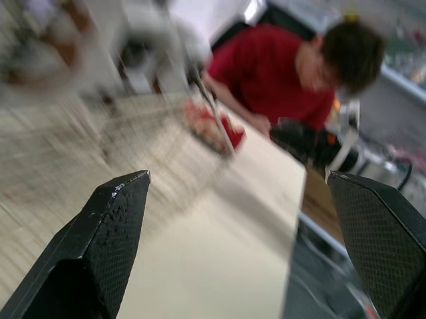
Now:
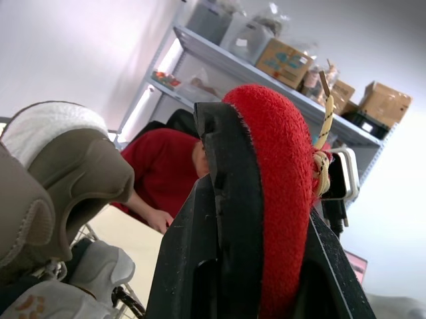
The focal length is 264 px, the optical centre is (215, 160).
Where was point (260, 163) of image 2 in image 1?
moved
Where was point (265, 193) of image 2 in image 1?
moved
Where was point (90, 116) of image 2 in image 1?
out of view
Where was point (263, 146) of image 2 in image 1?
moved
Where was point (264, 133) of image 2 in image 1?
moved
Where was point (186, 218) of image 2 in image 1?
on the gripper
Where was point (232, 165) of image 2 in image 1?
moved
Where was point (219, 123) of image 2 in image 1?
moved
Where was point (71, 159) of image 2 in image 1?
out of view
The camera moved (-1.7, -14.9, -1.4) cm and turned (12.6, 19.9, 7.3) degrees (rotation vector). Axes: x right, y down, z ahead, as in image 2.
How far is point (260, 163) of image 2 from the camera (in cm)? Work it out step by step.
In image 1: it moved, so can't triangulate
Depth by eye: about 6.0 cm
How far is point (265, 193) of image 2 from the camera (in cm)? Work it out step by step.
In image 1: it moved, so can't triangulate
Depth by eye: about 5.8 cm
